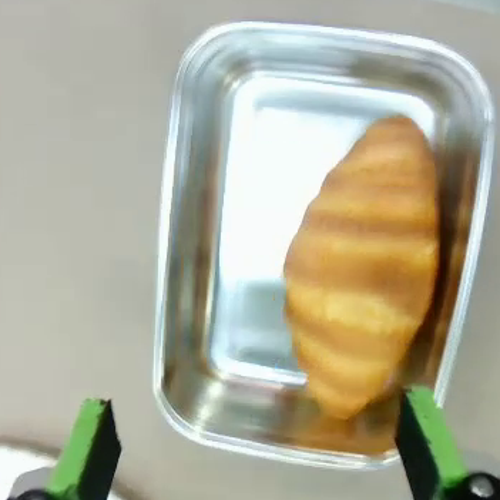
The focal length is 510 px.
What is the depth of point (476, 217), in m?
0.189
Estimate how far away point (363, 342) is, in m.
0.218
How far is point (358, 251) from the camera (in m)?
0.211
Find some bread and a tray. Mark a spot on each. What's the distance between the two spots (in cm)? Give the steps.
Bread: at (361, 268), depth ≈ 21.0 cm
Tray: at (272, 99), depth ≈ 24.1 cm
Offset in the image plane ≈ 8.9 cm
Depth offset = 24.1 - 21.0 = 3.1 cm
Distance = sqrt(offset in the image plane^2 + depth offset^2) = sqrt(8.9^2 + 3.1^2) = 9.4 cm
